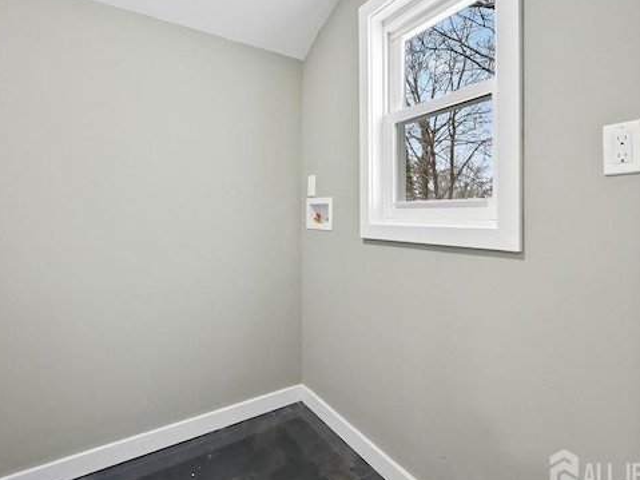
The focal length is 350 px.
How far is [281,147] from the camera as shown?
207 cm

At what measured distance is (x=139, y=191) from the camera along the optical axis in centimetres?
169

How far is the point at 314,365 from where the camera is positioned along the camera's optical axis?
6.89 ft

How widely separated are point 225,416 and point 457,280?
1.48m

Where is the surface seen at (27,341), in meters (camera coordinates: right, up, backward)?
(-1.21, -0.42, -1.50)

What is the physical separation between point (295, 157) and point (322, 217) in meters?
0.44

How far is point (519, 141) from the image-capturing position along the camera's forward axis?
1014mm

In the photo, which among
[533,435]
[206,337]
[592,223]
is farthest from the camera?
[206,337]

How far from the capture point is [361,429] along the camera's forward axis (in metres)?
1.73

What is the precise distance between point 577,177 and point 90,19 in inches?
78.7

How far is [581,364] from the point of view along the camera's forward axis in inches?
36.5

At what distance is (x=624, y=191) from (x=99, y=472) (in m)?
2.23

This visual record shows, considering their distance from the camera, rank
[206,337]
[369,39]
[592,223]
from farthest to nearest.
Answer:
[206,337]
[369,39]
[592,223]

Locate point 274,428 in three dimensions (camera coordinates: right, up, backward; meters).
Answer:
(-0.24, -1.01, -1.93)

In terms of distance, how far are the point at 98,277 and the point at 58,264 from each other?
16 centimetres

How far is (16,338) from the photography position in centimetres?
148

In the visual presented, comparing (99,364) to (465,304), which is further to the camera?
(99,364)

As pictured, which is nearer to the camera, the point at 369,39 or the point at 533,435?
the point at 533,435

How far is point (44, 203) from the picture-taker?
4.91ft

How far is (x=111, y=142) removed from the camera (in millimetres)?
1604

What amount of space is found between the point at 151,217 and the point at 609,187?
178 cm

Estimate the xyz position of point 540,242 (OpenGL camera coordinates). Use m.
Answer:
(0.64, -0.01, -0.99)

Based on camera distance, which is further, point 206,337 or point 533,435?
point 206,337
